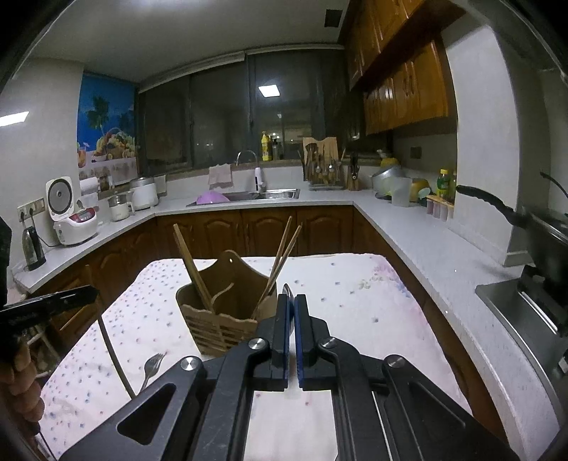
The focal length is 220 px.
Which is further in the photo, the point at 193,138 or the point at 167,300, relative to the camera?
the point at 193,138

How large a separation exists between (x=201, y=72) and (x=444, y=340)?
2647 millimetres

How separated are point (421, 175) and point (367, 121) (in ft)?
2.20

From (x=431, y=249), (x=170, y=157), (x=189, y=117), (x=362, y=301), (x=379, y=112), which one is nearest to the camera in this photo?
(x=362, y=301)

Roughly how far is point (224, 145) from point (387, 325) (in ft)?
6.68

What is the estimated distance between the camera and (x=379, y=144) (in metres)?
1.74

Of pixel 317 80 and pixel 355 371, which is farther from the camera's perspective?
pixel 317 80

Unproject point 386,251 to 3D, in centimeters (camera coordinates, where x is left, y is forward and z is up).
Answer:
(-35.3, 73.2, -2.7)

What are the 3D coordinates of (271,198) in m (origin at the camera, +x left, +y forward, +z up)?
(0.121, 1.515, 0.318)

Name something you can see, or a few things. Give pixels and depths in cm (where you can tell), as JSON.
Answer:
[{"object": "holder", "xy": [220, 319], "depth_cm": 28.9}, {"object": "chopstick", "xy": [114, 355]}, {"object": "fork", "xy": [153, 365], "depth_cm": 30.0}]

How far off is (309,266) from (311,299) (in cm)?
14.8

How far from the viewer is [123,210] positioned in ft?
4.25

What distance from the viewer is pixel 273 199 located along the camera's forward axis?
1411 millimetres

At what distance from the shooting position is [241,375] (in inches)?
2.38

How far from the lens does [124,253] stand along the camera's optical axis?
1.11 m

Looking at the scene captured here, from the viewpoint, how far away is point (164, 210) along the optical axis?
1449 mm

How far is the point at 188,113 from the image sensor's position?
5.815ft

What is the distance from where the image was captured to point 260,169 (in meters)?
1.67
